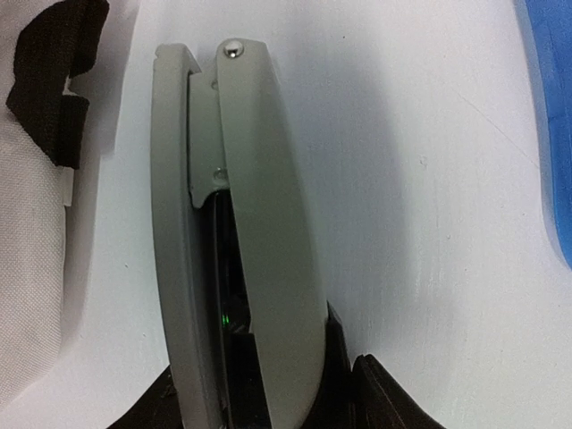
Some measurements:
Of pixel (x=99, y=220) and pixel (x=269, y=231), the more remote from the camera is pixel (x=99, y=220).
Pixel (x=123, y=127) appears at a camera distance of 11.4 centimetres.
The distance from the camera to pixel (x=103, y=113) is 11.6 centimetres.
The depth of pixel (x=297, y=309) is 7.5 centimetres.
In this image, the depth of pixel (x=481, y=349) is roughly 9.1 centimetres.
